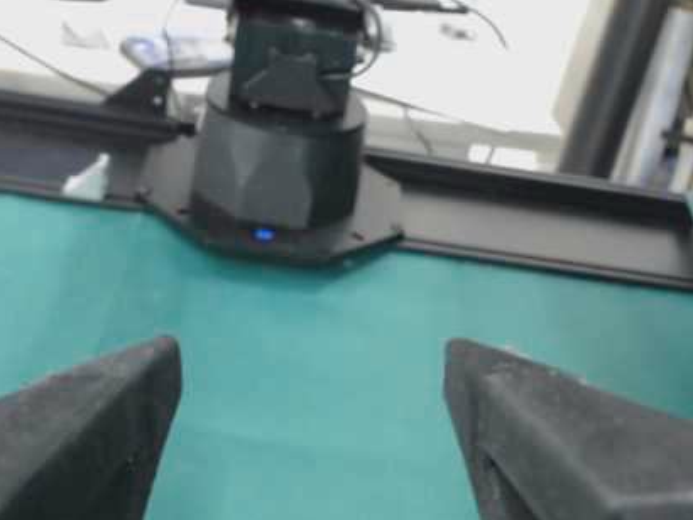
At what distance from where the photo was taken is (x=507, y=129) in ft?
4.22

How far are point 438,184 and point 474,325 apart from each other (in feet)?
0.78

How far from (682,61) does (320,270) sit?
286.7 cm

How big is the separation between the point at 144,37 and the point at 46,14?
0.12m

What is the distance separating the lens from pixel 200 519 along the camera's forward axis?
0.54m

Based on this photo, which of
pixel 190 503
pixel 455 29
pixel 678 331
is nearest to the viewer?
pixel 190 503

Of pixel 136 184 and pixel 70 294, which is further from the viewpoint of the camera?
pixel 136 184

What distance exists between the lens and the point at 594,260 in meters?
0.90

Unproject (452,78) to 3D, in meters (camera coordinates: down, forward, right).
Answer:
(-0.232, 1.417, 0.135)

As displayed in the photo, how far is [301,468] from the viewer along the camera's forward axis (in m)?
0.59

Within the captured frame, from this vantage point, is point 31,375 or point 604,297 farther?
point 604,297

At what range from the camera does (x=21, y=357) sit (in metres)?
0.63

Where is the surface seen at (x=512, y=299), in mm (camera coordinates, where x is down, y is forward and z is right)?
(30, 819, 124)

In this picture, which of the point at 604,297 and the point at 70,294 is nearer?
the point at 70,294

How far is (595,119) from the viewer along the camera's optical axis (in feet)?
11.12

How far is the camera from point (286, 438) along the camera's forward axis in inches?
24.09

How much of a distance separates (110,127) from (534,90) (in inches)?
26.79

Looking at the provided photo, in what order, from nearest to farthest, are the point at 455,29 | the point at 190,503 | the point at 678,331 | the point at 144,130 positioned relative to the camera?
the point at 190,503
the point at 678,331
the point at 144,130
the point at 455,29

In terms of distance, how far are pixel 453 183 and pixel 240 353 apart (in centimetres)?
37.1

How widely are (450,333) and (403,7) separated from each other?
1.01m

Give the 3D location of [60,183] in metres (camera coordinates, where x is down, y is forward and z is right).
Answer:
(-0.058, 0.833, -0.217)

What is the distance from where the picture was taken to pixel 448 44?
1.56 metres

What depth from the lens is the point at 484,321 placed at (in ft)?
2.56
